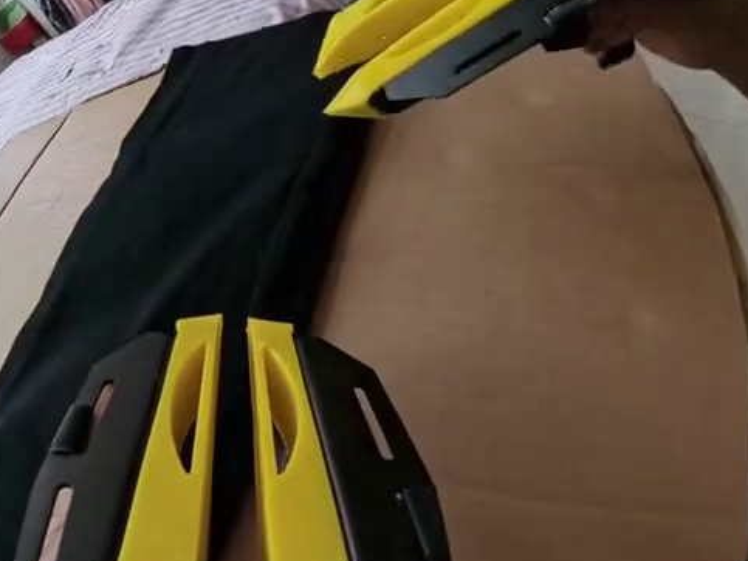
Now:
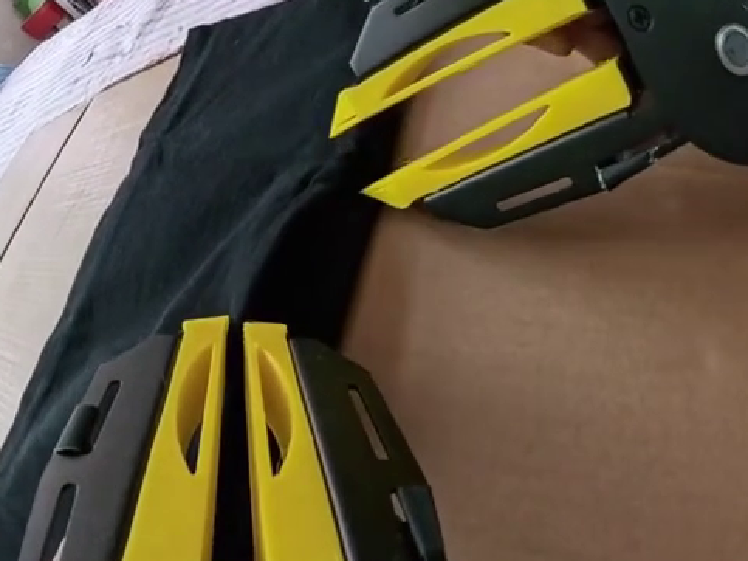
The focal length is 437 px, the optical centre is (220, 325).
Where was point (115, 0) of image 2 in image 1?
[97, 20]
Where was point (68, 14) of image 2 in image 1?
[46, 32]
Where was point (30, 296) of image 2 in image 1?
[0, 295]
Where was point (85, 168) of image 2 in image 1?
[61, 177]
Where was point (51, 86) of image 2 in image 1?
[29, 98]
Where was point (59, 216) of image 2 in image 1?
[33, 221]
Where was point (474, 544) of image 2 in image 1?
hidden
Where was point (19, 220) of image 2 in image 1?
out of view
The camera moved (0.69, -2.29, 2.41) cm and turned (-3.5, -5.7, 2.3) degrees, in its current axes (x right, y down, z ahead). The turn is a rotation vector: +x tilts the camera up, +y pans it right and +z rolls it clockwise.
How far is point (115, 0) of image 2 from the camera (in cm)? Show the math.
Same point in image 1: (97, 20)
Lens distortion: too large to triangulate
Depth by eye: about 114.2 cm
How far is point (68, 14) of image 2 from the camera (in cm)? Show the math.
Same point in image 1: (46, 32)
Lens distortion: too large to triangulate
Depth by eye: about 230.2 cm
